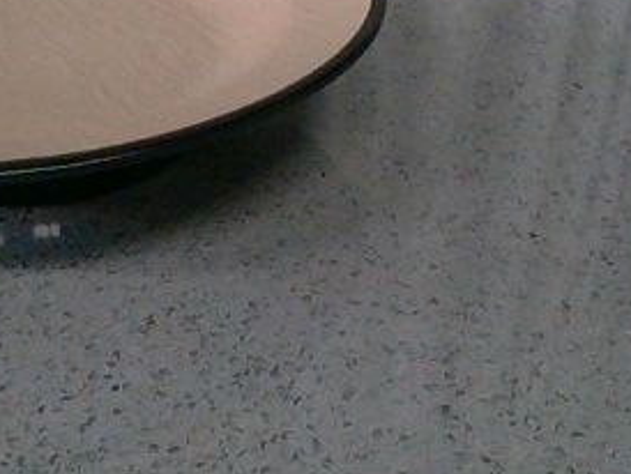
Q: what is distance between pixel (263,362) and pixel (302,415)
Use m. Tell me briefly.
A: The vector from pixel (263,362) to pixel (302,415) has a length of 0.018 m.
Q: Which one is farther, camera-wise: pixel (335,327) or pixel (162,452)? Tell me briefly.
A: Between pixel (335,327) and pixel (162,452), the more distant from the lens is pixel (335,327).
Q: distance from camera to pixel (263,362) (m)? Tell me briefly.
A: Seen from the camera, pixel (263,362) lies at a depth of 0.221 m.
